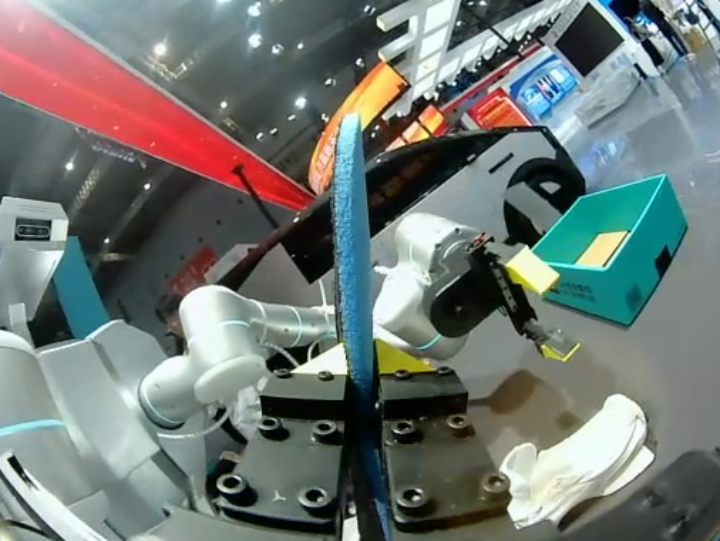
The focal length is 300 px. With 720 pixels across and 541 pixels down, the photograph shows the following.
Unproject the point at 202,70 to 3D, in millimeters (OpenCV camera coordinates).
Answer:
(-3140, -3791, 4357)

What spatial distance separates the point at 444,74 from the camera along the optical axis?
6.830m

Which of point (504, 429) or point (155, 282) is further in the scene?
point (155, 282)

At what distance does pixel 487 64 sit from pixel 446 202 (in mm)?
7513

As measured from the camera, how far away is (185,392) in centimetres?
44.5

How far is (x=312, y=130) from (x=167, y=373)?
812.2 cm

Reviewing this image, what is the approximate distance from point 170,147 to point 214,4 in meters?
2.981

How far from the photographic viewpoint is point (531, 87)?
5800mm

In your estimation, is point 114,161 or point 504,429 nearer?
point 504,429

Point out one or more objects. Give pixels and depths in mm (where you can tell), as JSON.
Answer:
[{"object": "insole", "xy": [353, 332], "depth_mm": 89}, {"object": "shoe", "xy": [571, 466]}]

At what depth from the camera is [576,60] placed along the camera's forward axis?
429.0 cm

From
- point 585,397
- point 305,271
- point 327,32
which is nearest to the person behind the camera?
point 585,397

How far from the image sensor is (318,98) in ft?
22.184

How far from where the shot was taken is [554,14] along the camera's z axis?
17.323 feet

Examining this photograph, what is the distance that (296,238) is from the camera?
286.7cm

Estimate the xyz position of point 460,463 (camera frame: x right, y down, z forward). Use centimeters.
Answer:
(2.4, 4.8, 6.0)

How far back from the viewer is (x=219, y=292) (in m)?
0.489

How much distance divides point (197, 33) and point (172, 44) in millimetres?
500
